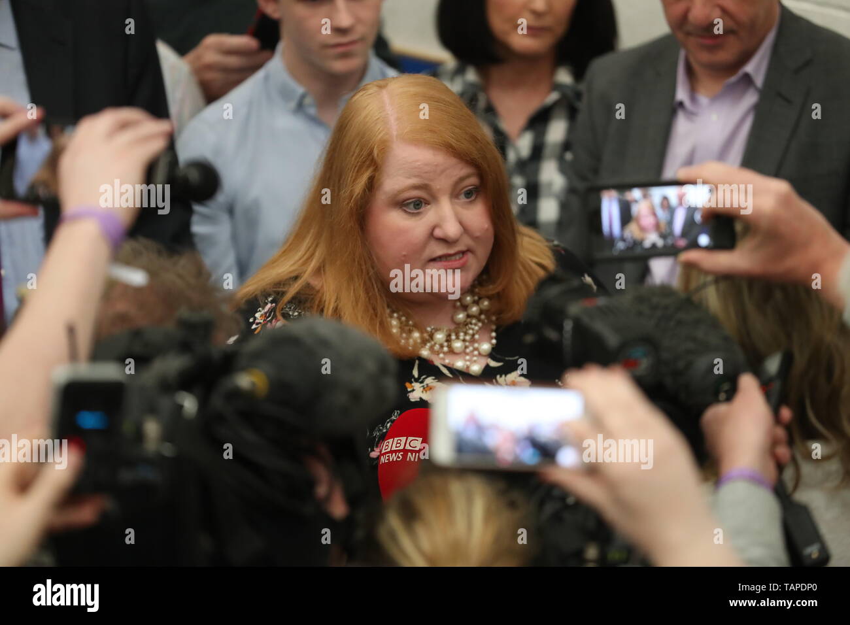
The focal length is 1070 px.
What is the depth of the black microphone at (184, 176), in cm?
139.1
